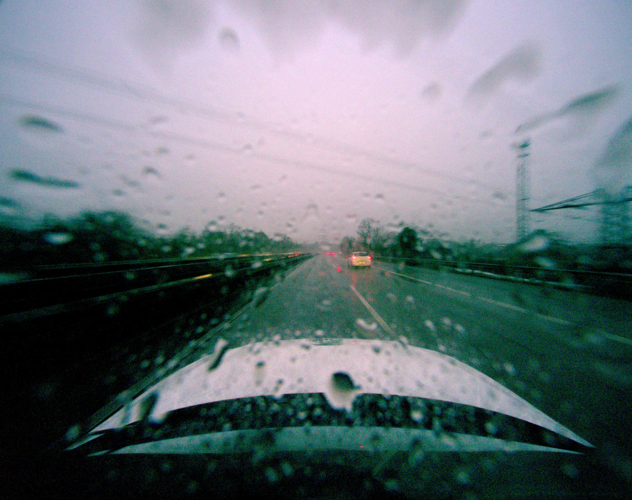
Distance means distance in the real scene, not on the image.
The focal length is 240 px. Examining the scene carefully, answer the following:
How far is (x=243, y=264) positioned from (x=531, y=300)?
501 inches

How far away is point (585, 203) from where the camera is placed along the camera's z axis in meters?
32.0

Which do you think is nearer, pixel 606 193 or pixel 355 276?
pixel 355 276

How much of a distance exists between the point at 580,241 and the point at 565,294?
6.95 metres

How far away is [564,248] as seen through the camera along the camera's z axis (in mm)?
12495

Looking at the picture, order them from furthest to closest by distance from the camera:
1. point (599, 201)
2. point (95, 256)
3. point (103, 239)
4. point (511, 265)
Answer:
point (599, 201) > point (103, 239) > point (95, 256) > point (511, 265)

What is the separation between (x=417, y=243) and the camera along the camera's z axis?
35930 mm

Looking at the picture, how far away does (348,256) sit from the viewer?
1963cm

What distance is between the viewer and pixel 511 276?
474 inches

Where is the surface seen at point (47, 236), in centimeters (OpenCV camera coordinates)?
(-2075, -90, 1798)

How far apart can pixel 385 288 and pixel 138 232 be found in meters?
29.2

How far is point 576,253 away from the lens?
11.7m

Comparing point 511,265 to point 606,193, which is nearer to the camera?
point 511,265

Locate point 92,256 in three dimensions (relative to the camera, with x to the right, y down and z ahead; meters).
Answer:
(-20.69, 0.68, 21.48)

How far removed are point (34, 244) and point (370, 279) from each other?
24.9 m

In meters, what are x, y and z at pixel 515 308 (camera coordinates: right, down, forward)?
(4.91, 1.49, 5.94)

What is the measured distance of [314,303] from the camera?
699cm

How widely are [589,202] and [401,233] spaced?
79.5 ft

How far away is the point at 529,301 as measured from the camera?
6908mm

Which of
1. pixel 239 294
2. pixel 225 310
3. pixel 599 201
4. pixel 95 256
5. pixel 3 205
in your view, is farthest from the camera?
pixel 599 201

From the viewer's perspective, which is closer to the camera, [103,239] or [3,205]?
[3,205]

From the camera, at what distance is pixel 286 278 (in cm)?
1346

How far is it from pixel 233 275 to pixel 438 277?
16.9 metres
